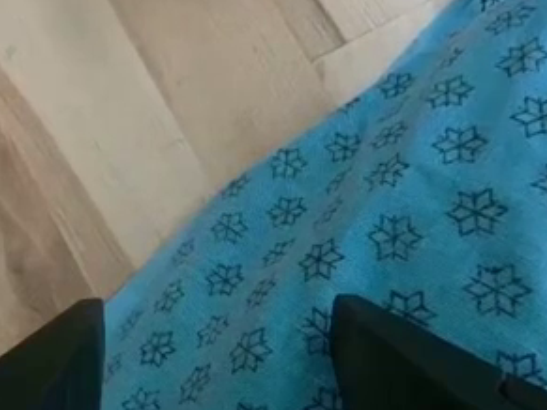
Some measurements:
3D distance between the surface at (241,42) and the surface at (141,198) - 5.6 centimeters
the surface at (241,42) range from camera - 18.6 centimeters
camera-to-surface at (151,64) distance - 17.8 centimeters
proximity winner the surface at (328,232) vs the surface at (125,98) - the surface at (328,232)
3D dist the surface at (328,232) to the surface at (125,98) - 8.2 centimeters
nearer item, the surface at (482,78) vs the surface at (141,198) - the surface at (482,78)
depth of the surface at (482,166) - 11.9 centimeters
spatial distance the surface at (482,78) to the surface at (482,166) - 2.2 centimeters
